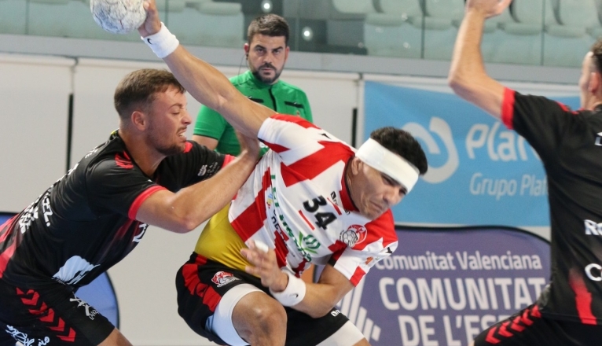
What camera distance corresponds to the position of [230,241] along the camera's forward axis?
295 inches

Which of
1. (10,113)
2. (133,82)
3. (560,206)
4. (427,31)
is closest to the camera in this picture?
(560,206)

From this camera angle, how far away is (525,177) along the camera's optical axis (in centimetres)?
1352

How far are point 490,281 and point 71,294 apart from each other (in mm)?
6340

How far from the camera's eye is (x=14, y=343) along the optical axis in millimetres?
8055

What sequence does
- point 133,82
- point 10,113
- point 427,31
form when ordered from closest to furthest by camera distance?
1. point 133,82
2. point 10,113
3. point 427,31

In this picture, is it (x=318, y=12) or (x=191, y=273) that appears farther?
(x=318, y=12)

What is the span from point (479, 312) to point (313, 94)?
2.35 metres

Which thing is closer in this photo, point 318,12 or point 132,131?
point 132,131

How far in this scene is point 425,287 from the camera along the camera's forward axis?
1294 centimetres

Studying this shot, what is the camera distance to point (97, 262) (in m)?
7.61

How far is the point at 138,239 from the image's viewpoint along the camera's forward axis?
25.9 ft

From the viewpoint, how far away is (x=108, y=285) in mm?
11781

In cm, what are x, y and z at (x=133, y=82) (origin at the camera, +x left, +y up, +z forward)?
(78, 42, 735)

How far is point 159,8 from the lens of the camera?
1294 cm

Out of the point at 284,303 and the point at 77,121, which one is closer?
the point at 284,303

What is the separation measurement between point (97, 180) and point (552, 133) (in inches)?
79.9

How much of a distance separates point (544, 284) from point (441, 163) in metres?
1.49

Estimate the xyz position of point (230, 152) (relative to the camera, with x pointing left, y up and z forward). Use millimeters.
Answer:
(451, 128, 10125)

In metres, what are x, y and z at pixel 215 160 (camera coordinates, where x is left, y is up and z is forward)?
(0.44, 0.06, 8.08)

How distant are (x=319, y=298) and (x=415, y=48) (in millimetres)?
7063

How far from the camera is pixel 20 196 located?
38.1ft

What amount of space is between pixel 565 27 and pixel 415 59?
5.84ft
